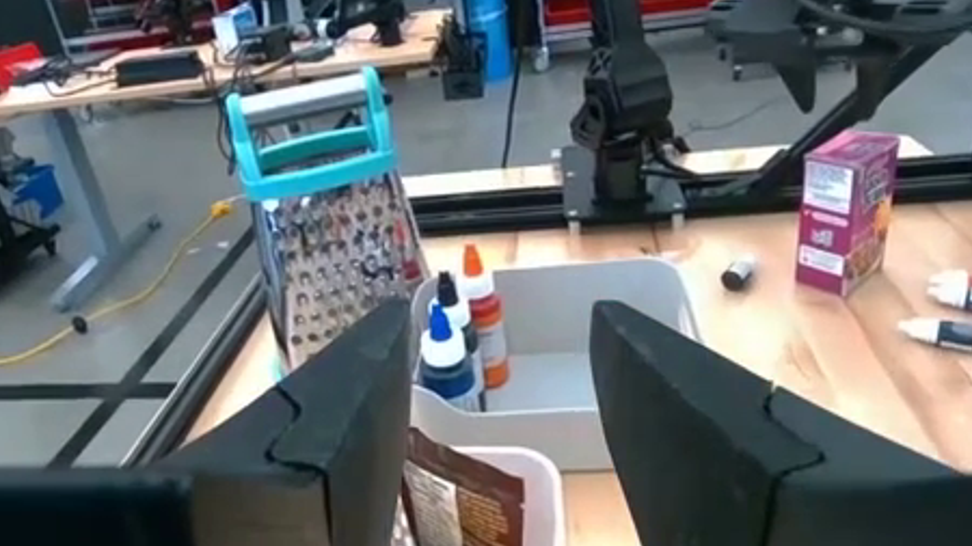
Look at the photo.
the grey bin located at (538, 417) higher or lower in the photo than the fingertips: lower
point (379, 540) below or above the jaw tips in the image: below
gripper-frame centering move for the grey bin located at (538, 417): right by 4.9cm; down by 21.1cm
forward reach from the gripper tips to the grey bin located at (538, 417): 27.0cm
